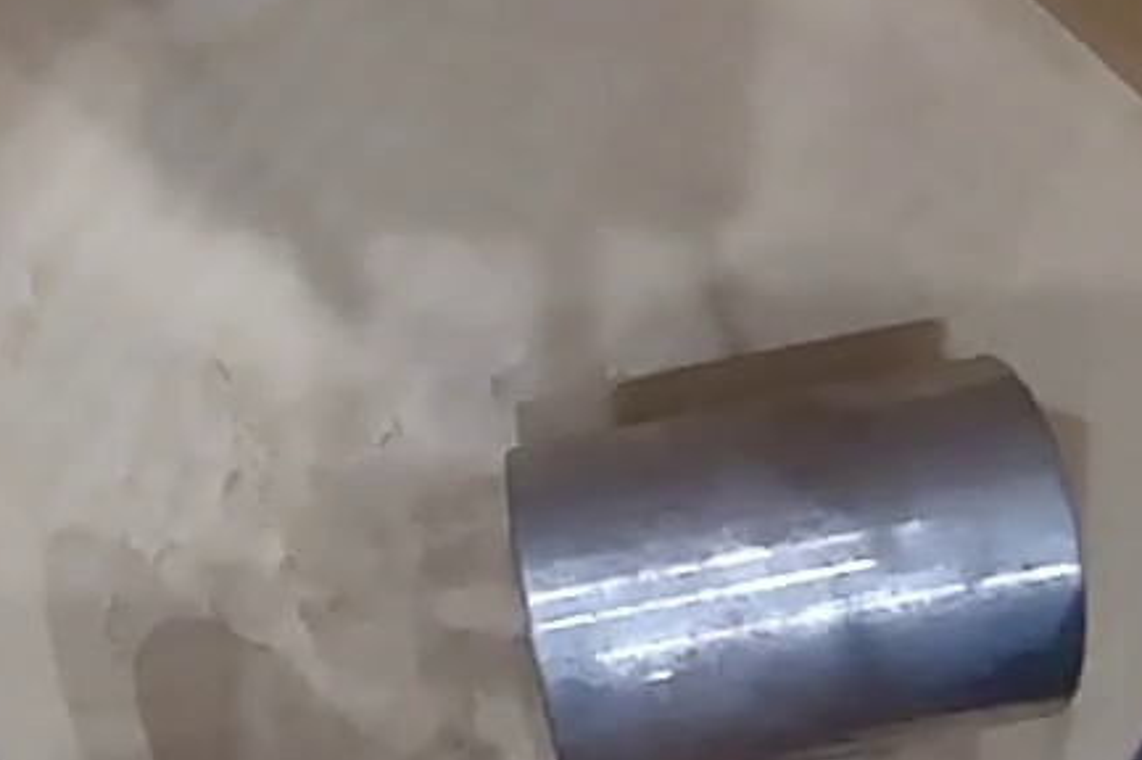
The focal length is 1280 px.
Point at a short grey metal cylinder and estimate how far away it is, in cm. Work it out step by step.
Pixel: (771, 581)
Edges: (529, 628), (1078, 521)
Apparent size = sqrt((1078 - 529)**2 + (628 - 521)**2) = 559 px
Physical size ~ 5.1 cm
Depth = focal length * physical size / apparent size = 1280 * 5.1 / 559 = 11.7 cm
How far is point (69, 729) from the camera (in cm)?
15.7
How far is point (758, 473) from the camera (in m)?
0.12
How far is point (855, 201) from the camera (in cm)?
14.5
